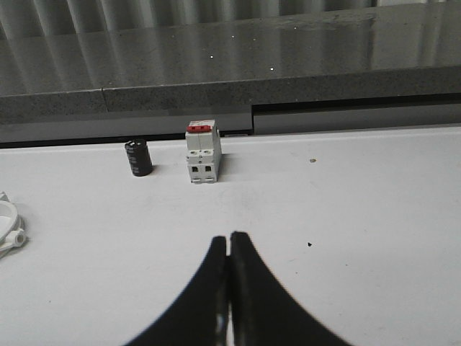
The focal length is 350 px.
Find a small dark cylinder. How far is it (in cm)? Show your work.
Pixel: (137, 149)
Edge pixels: (133, 140), (144, 175)
Size in pixels = sqrt((144 - 133)^2 + (175 - 140)^2) = 37 px
True size: about 5.1 cm
Depth = focal length * true size / size in pixels = 350 * 5.1 / 37 = 48.2 cm
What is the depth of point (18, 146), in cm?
64.6
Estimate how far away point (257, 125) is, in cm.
56.7
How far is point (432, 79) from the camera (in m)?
0.499
